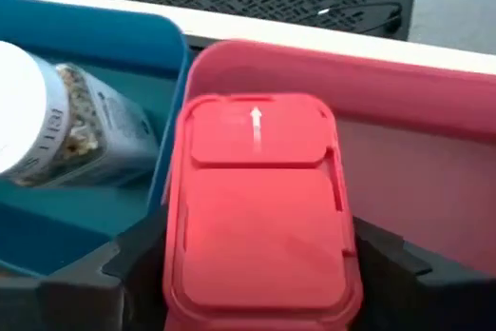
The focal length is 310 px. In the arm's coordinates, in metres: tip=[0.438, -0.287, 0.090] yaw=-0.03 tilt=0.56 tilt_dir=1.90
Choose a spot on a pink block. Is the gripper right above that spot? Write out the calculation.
Pink block: pixel (258, 217)
Where the gripper would land: (250, 215)
Offset right in the image ~ 0.006 m
Offset up in the image ~ 0.000 m
Image right, in the arm's axes = (cos(yaw), sin(yaw)) = (cos(-0.03), sin(-0.03)) = (1.000, -0.030)
Image up, in the arm's axes = (-sin(yaw), cos(yaw)) = (0.030, 1.000)
Move = offset right * image right + offset up * image up = 0.006 * (1.000, -0.030) + 0.000 * (0.030, 1.000) = (0.006, 0.000) m
Target = tip + move = (0.438, -0.287) + (0.006, 0.000) = (0.444, -0.287) m
Distance to move = sqrt(0.006**2 + 0.000**2) = 0.006 m
Lined up (within 0.02 m)? 0.006 < 0.02, so yes
